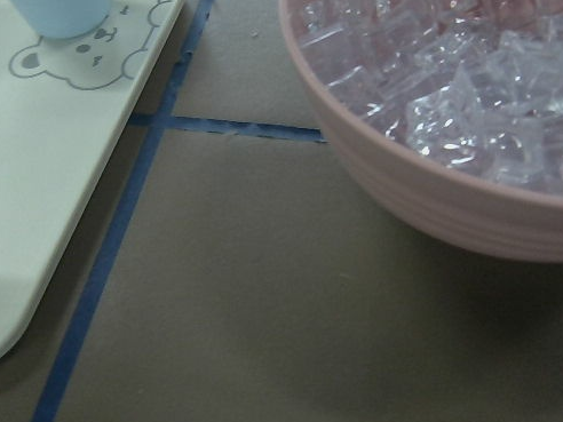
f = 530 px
**Question:** How far away from the viewer does point <316, 327> sit?
**Answer:** 0.234 m

**Question:** depth from camera for point <309, 57>
**Answer:** 0.215 m

**Question:** does point <287, 193> exceed 0.7 m in distance from the camera
Write 1 for yes and 0 for no.
**Answer:** 0

**Question:** Tell me how far it is between point <290, 128> and point <382, 37>.
**Answer:** 0.077 m

